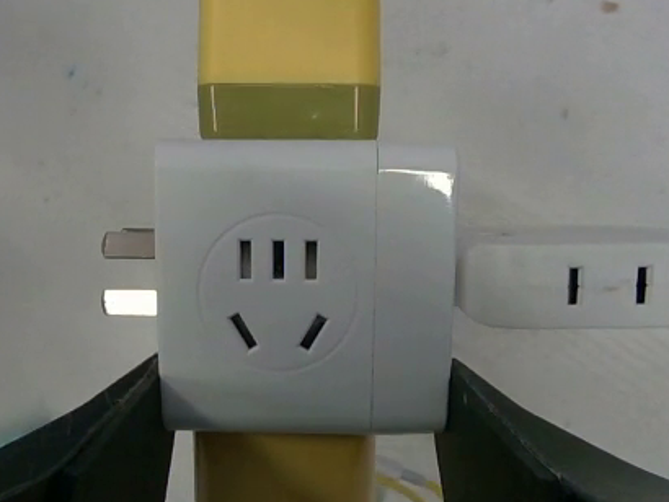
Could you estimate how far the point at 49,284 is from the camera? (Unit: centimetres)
31.2
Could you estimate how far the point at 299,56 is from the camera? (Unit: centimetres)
13.7
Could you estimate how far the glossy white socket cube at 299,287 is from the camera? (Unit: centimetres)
12.0
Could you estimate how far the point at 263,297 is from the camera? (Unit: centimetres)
12.0
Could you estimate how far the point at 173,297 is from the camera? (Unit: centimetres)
12.0
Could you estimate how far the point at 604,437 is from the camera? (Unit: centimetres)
26.3
